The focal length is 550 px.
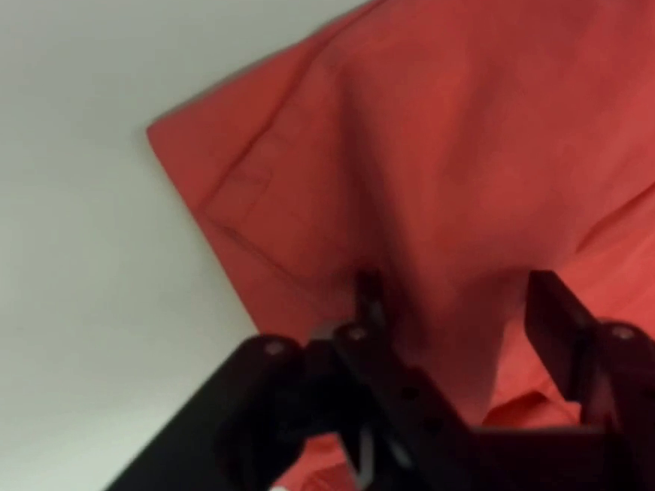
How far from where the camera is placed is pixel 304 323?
0.18 meters

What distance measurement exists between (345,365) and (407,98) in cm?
8.3

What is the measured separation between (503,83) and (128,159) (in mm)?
116

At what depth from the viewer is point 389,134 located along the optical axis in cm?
15.9

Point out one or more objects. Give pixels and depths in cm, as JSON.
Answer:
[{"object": "shirt", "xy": [505, 159], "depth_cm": 15.9}]

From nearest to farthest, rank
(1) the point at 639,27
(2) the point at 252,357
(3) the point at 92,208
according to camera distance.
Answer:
1. (2) the point at 252,357
2. (1) the point at 639,27
3. (3) the point at 92,208

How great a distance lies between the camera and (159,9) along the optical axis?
0.16 metres

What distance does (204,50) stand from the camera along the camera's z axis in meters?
0.17

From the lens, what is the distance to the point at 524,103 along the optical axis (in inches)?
6.22

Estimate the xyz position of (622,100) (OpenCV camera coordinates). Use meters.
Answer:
(0.085, -0.042, 0.156)

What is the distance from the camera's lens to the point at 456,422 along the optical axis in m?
0.09

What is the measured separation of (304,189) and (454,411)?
94mm

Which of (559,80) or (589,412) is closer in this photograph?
(589,412)

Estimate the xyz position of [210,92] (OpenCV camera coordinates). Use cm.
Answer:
(-3.6, -4.7, 17.0)

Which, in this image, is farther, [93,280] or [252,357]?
[93,280]

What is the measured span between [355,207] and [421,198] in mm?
22

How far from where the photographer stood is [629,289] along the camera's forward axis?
19.1 cm

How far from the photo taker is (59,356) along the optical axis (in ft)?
0.62
